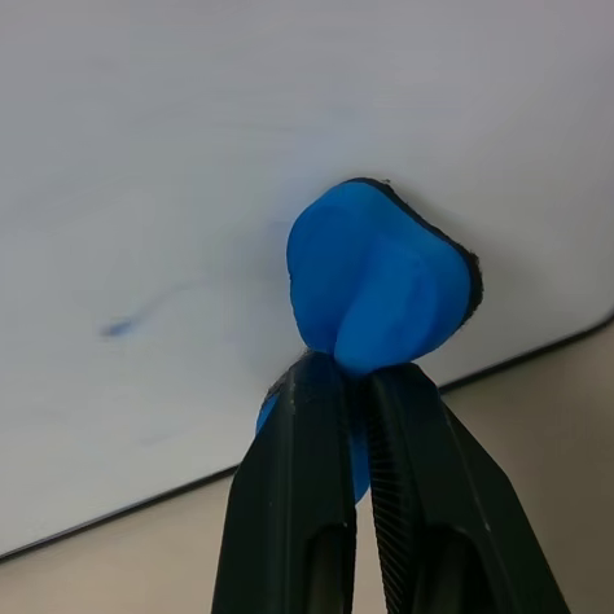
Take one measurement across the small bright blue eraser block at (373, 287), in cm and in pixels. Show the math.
Actual size ≈ 3.3 cm
Opposite edges: (294, 222), (442, 343)
Apparent size = √((442 − 294)² + (343 − 222)²) = 191 px
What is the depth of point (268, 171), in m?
0.085
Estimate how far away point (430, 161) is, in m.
0.089
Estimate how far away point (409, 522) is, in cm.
6.2
